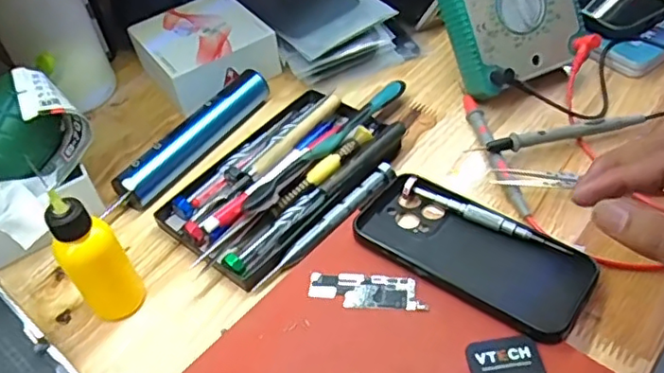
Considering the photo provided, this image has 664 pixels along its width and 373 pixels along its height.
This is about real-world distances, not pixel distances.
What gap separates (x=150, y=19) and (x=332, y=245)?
0.963 ft

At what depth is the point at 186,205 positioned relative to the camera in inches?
17.15

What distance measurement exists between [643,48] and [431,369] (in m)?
0.353

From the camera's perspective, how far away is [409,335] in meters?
0.357

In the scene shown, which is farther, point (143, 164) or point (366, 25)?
point (366, 25)

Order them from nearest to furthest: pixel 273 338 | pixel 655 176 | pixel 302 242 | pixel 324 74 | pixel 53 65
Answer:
1. pixel 655 176
2. pixel 273 338
3. pixel 302 242
4. pixel 53 65
5. pixel 324 74

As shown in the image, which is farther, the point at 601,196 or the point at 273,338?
the point at 273,338

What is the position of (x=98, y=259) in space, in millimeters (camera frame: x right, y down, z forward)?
(-138, 43, 355)

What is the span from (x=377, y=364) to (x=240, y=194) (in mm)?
153

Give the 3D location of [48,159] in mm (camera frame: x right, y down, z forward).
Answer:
(-210, -20, 445)

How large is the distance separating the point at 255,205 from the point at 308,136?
0.083m

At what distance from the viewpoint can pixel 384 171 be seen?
0.440 metres

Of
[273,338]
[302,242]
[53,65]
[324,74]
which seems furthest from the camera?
[324,74]

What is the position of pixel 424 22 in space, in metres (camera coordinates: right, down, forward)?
(0.089, -0.158, 0.579)

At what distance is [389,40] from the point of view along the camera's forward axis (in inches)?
20.82

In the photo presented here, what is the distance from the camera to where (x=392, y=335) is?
357 millimetres

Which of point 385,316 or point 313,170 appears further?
point 313,170

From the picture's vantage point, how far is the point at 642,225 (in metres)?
0.298

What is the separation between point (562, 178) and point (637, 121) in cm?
9.8

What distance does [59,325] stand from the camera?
0.394 m

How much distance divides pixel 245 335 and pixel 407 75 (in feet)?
0.956

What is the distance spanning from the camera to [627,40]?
0.523m

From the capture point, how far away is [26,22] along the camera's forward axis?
47.0cm
